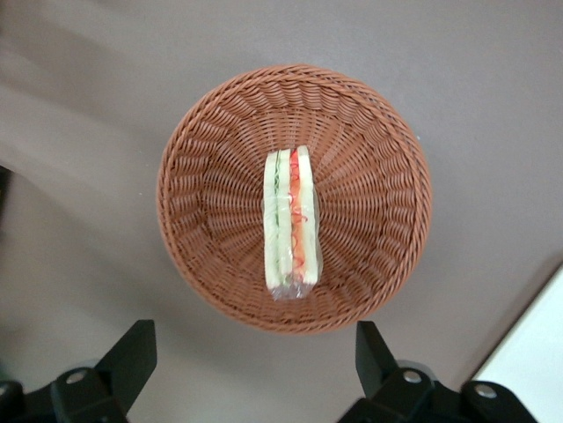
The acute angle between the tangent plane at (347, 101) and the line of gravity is 24°.
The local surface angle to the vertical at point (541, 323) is 89°.
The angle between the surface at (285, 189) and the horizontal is 41°.
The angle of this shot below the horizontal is 74°.
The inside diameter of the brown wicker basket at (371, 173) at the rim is 27.4cm.
